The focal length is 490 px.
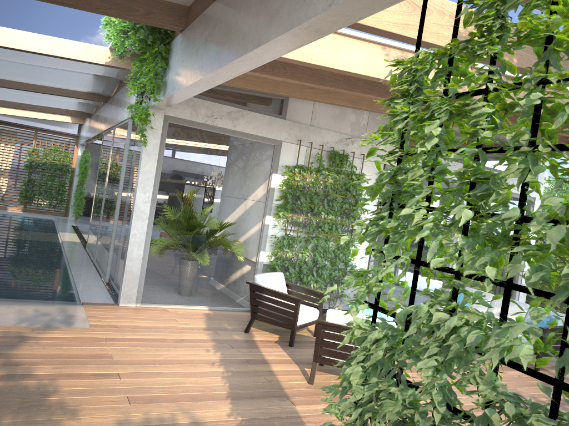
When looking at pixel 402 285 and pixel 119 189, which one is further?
pixel 119 189

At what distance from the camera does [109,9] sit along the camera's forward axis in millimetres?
5036

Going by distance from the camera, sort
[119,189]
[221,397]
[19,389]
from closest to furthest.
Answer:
1. [19,389]
2. [221,397]
3. [119,189]

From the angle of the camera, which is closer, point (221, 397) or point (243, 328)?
point (221, 397)

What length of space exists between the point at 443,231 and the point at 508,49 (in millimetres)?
624

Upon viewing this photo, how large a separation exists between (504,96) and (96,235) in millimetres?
9565

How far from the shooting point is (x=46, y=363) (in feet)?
14.1

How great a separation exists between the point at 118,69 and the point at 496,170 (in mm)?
7250

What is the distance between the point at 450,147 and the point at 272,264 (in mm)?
5705

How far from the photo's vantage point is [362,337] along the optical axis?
2.01 metres

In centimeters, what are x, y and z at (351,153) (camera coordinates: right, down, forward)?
(110, -97, 808)

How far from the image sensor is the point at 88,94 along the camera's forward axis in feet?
37.1

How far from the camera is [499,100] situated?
1.65 metres

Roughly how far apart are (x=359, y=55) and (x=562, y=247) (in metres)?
4.43

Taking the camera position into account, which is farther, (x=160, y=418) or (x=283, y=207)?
(x=283, y=207)

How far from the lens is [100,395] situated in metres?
3.82

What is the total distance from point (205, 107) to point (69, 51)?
2.28 m

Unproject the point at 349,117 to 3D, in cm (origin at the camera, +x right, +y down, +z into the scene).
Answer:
(106, -156, 804)

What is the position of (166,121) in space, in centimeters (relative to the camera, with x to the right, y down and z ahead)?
(-160, -125, 672)

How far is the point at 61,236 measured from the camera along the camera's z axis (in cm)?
1290

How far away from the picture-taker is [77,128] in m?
18.6

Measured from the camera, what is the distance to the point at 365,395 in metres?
1.88

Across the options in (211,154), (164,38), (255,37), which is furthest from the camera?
(211,154)
